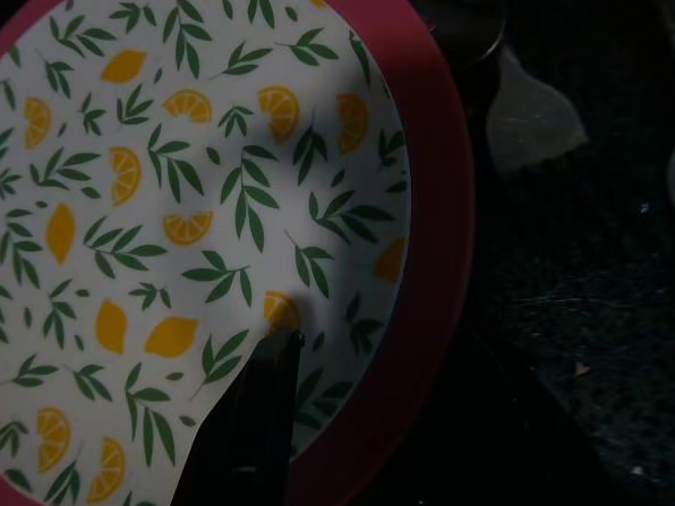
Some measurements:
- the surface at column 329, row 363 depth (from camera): 0.119 meters
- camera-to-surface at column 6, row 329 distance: 0.154 meters
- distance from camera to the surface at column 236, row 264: 0.136 meters
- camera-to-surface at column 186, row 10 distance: 0.156 meters
